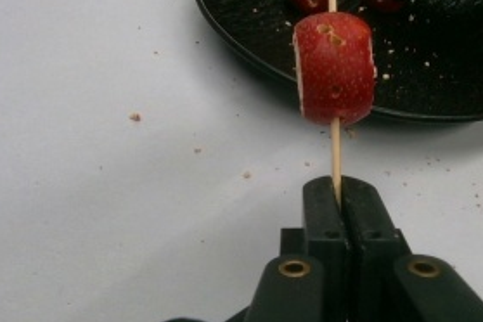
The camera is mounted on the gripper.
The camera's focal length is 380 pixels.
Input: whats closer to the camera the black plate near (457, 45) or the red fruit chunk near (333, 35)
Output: Should be the red fruit chunk.
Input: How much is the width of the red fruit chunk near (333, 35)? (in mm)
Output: Around 18 mm, I'd say.
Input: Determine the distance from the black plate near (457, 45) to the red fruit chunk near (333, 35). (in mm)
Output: My estimate is 179 mm.
